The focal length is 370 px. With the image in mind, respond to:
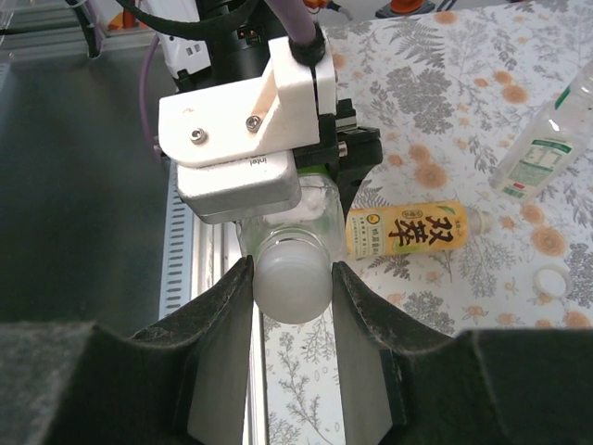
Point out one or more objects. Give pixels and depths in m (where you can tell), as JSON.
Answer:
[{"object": "yellow label", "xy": [408, 229], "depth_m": 0.431}, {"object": "white bottle cap", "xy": [292, 276], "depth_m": 0.138}, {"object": "small white ring", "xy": [553, 281]}]

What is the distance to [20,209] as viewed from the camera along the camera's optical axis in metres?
0.553

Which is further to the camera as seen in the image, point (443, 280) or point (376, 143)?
point (443, 280)

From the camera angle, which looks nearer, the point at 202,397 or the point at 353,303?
the point at 202,397

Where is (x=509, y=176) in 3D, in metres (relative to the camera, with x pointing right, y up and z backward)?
(0.273, 0.058, -0.468)

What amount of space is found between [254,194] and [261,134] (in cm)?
2.2

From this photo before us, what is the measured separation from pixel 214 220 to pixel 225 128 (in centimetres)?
3.6

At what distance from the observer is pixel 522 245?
1.552 ft

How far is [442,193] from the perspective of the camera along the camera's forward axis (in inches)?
20.29

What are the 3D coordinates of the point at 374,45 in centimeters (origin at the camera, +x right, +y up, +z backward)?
(14.0, 32.1, -66.4)

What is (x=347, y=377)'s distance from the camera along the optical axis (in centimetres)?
10.1

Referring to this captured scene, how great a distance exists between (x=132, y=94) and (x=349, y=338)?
0.687 m

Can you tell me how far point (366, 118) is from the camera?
1.927ft

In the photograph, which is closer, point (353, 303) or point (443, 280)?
point (353, 303)

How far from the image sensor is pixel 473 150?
54.5 centimetres

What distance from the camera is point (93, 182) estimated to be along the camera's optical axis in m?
0.568

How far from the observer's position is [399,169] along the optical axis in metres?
0.539

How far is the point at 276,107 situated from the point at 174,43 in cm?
37.7
